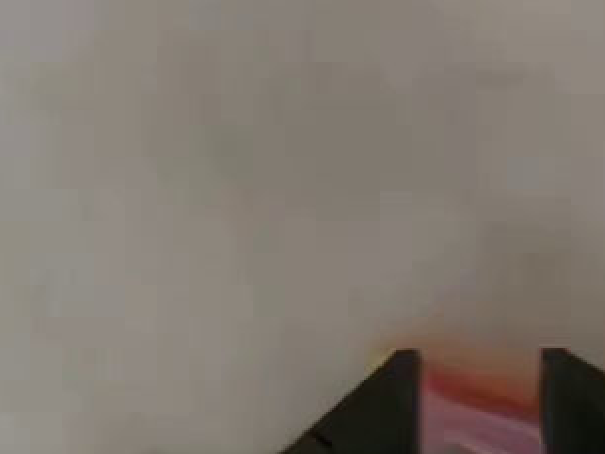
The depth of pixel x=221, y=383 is 0.168 meters.
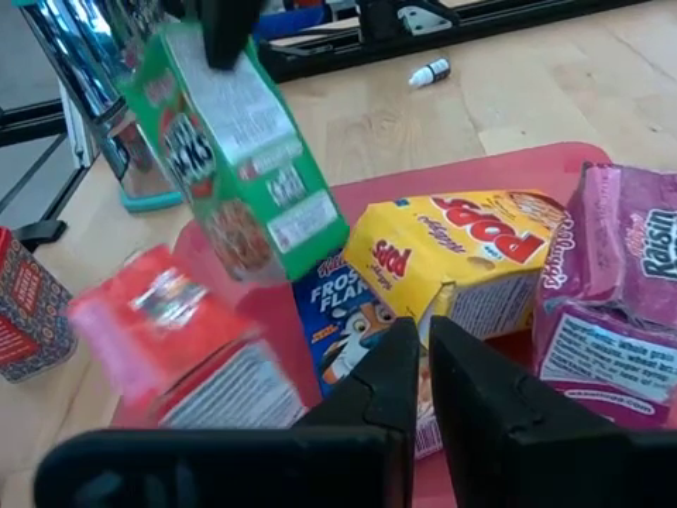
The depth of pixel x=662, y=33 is 0.456 meters.
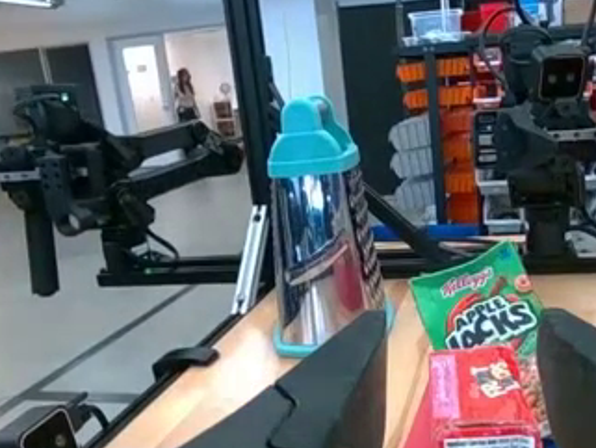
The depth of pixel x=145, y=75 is 5.004 meters.
